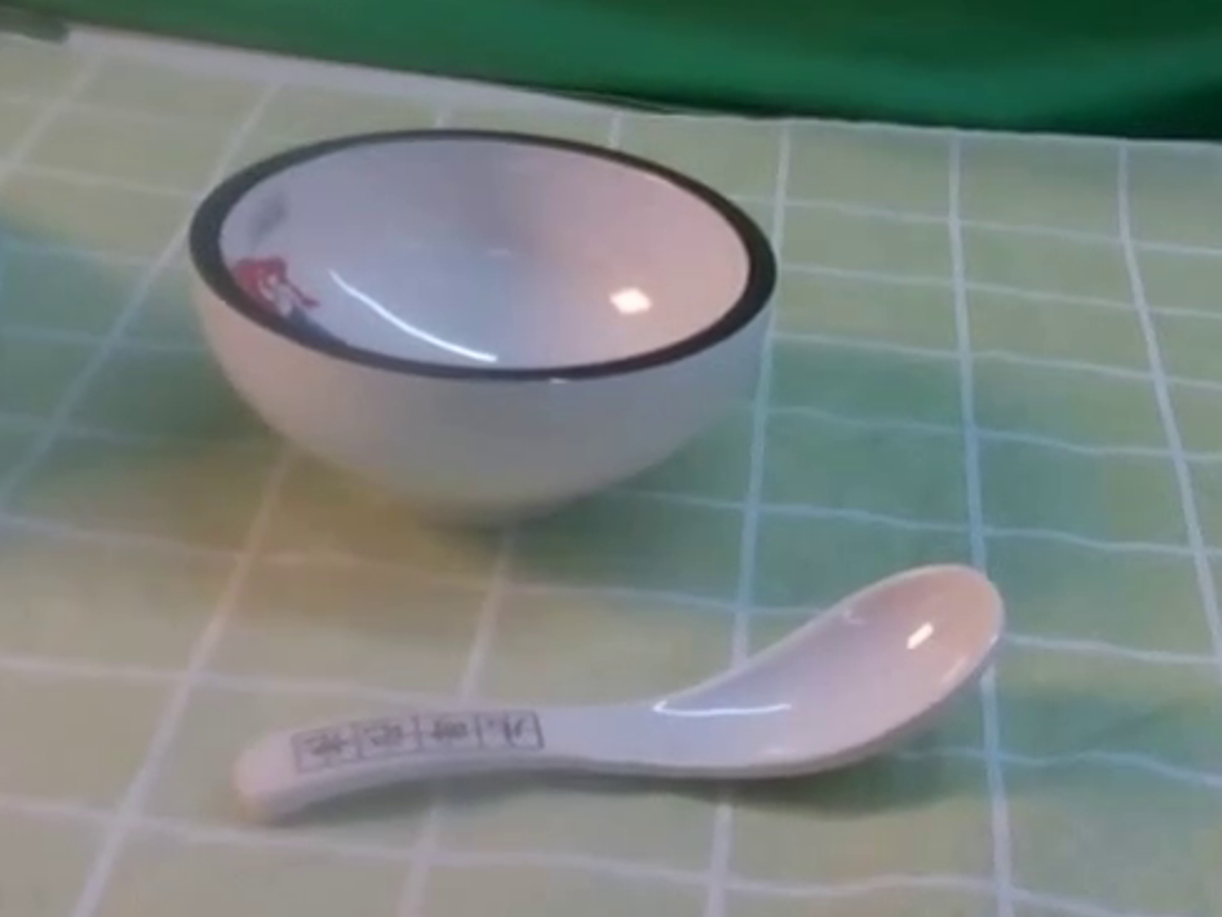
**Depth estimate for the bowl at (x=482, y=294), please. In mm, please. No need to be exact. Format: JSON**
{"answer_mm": 456}

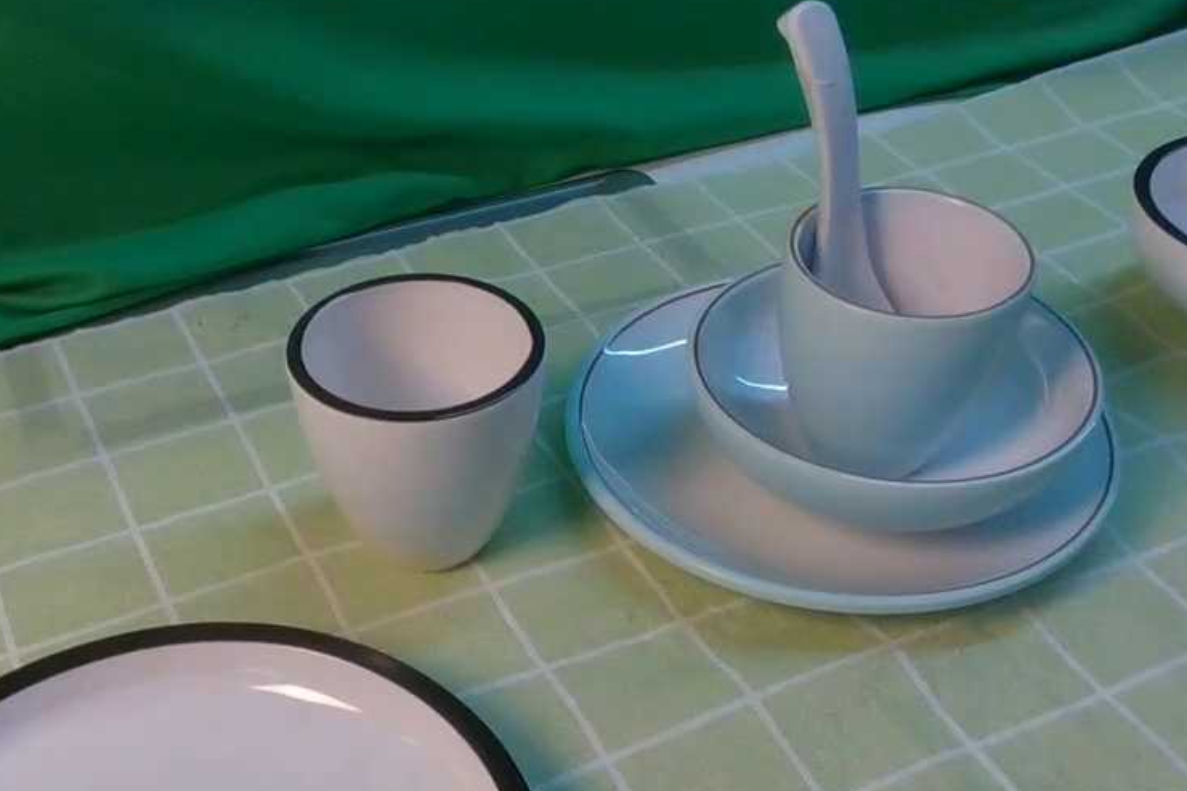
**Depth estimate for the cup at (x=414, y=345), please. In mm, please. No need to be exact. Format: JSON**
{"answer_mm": 453}

